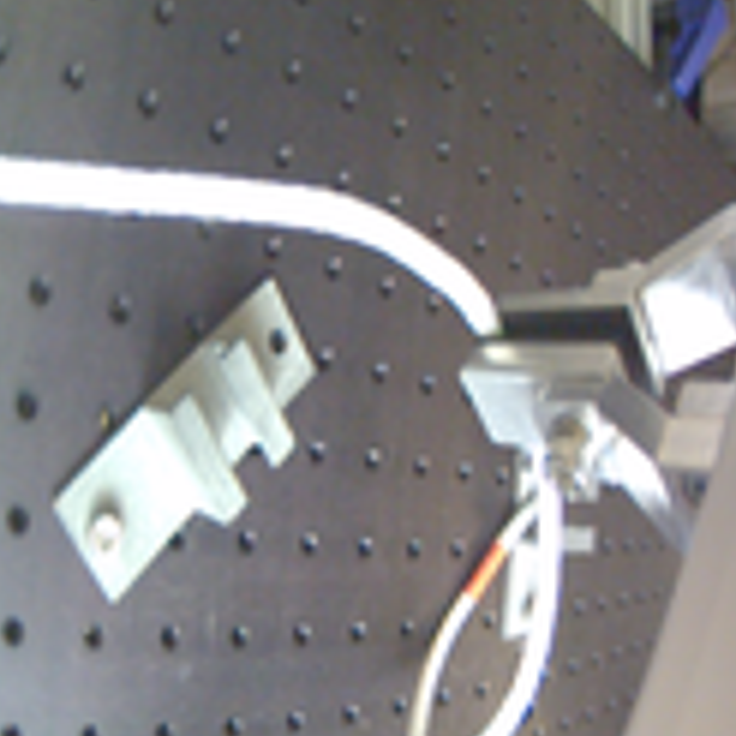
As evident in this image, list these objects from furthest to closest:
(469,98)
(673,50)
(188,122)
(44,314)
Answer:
(673,50)
(469,98)
(188,122)
(44,314)

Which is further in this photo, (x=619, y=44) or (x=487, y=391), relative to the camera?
(x=619, y=44)

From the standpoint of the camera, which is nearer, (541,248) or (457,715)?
(457,715)

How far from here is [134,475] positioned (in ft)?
0.583

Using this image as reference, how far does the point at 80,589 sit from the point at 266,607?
6.4cm

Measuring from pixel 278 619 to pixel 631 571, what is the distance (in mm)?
242

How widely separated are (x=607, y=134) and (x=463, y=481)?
0.192m

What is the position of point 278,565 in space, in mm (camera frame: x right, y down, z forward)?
(-31, 51, 211)

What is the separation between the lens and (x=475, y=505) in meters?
0.270

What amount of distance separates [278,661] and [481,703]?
0.366 ft

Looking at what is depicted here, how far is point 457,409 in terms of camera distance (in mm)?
264

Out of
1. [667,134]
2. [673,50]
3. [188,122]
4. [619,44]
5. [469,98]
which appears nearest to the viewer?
[188,122]

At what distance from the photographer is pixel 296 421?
0.709ft

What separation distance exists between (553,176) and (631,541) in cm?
17.2

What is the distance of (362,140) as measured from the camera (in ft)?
0.771

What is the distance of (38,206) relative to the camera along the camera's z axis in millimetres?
164

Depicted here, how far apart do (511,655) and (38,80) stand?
266 mm

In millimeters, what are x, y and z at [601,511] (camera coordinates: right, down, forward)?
(131, 60, 333)

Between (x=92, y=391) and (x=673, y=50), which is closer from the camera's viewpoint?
(x=92, y=391)

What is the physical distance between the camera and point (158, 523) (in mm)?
182

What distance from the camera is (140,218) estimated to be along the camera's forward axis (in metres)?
0.182

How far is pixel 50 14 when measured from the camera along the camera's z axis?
0.164 metres

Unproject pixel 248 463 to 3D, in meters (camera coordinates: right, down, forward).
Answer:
(-0.040, 0.024, 0.205)
